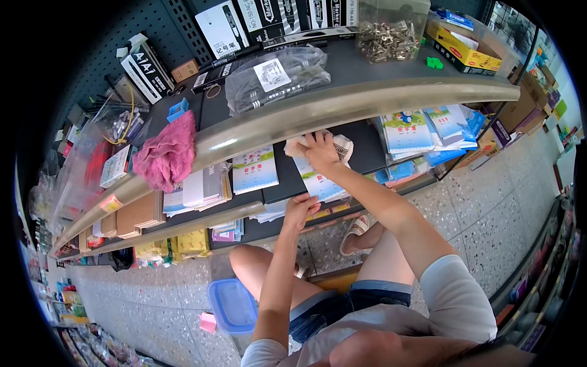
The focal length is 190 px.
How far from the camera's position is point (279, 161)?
22.52 inches

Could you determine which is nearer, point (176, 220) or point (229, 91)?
point (229, 91)

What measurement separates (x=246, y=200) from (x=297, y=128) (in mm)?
358

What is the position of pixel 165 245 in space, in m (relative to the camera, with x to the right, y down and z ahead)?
(-0.726, 0.313, 0.764)

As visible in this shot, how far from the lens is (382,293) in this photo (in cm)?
47.1

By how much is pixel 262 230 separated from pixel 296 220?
1.823ft

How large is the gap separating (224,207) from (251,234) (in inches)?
17.75

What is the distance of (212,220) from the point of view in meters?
0.54

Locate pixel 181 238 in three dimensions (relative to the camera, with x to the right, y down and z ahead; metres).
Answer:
(-0.710, 0.305, 0.904)

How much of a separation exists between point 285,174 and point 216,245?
0.68 m

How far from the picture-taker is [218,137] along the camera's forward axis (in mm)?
230

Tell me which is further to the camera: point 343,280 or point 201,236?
point 201,236

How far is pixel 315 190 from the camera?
0.53m

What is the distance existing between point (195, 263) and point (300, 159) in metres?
1.07

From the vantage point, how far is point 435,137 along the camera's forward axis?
0.49 meters

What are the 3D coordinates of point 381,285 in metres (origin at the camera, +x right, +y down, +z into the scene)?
(0.244, 0.308, 0.487)

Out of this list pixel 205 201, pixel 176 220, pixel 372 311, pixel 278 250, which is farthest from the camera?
pixel 176 220

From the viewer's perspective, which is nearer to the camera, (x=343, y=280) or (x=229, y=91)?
(x=229, y=91)

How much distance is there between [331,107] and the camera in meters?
0.23

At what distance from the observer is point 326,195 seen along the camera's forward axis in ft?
1.72

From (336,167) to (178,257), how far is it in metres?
1.01

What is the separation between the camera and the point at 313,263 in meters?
1.02

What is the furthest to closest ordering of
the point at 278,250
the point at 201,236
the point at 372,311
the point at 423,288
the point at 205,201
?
1. the point at 201,236
2. the point at 205,201
3. the point at 278,250
4. the point at 372,311
5. the point at 423,288
